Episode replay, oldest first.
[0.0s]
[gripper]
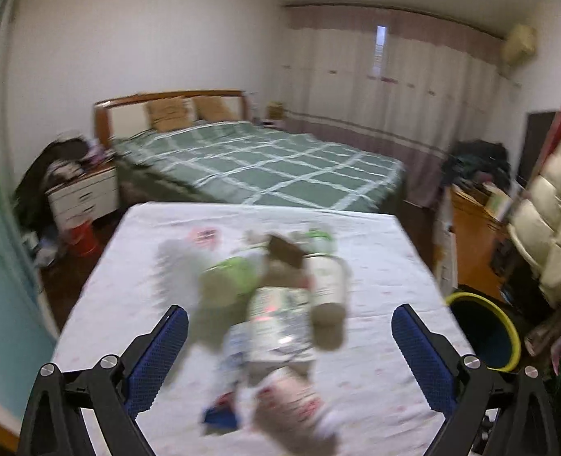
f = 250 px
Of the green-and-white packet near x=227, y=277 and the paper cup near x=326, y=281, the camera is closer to the green-and-white packet.
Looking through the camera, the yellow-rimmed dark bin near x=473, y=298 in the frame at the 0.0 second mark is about 0.46 meters away.
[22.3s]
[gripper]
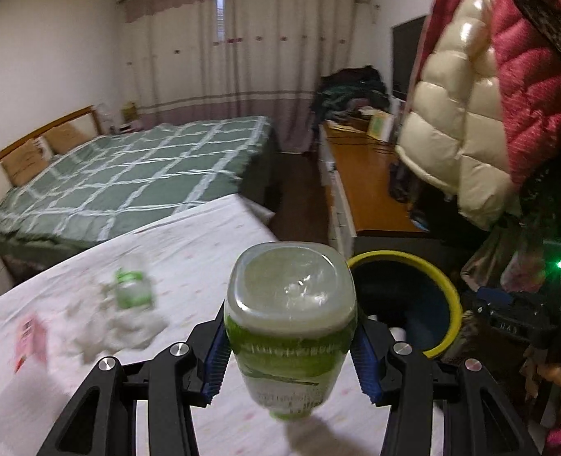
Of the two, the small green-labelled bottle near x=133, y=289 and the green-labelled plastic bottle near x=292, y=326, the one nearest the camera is the green-labelled plastic bottle.
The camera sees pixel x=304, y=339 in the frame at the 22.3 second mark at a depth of 0.08 meters.
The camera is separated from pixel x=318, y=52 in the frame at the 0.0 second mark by 2.81 meters.
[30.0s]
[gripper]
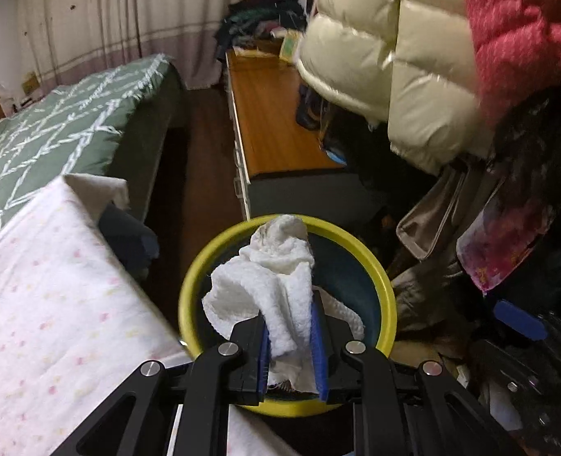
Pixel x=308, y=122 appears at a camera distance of 0.71 meters.
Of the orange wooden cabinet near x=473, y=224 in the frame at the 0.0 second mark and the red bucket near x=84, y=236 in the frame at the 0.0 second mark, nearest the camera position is the orange wooden cabinet.
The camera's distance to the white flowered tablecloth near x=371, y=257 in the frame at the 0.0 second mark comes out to 0.48 meters.
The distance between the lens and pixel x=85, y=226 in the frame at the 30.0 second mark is 0.23 meters.
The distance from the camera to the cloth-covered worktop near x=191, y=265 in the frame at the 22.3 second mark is 0.37 meters.
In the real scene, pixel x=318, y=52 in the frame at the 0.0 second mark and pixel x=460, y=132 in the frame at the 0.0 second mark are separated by 2.11 meters, point to point.
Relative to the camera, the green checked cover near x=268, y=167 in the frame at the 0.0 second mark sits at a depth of 1.52 meters.
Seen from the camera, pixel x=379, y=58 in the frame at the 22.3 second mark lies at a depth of 2.03 meters.
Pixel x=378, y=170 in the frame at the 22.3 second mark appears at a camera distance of 1.13 meters.
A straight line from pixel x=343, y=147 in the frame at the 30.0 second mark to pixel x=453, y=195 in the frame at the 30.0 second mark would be 0.34 meters long.
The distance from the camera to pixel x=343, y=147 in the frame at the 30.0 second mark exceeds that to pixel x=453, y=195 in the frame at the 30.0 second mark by 0.29 meters.
